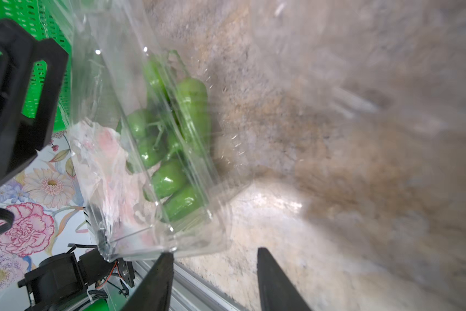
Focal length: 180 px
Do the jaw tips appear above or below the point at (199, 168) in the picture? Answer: below
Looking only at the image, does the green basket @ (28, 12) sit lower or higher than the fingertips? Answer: higher
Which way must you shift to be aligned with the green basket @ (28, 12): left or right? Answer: left
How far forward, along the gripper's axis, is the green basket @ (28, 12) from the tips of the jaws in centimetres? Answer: 25.7
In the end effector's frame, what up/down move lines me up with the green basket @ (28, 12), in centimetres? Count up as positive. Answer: 14.4
